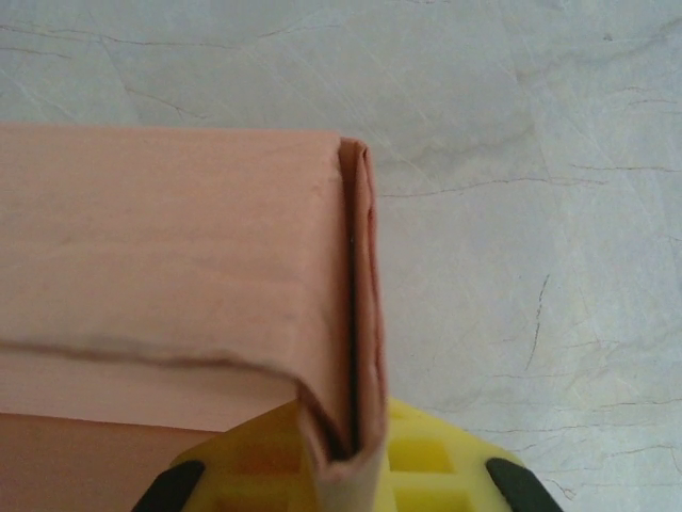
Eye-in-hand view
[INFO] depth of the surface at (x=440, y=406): 186 millimetres
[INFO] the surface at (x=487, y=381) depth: 190 millimetres
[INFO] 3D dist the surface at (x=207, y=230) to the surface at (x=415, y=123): 95 millimetres
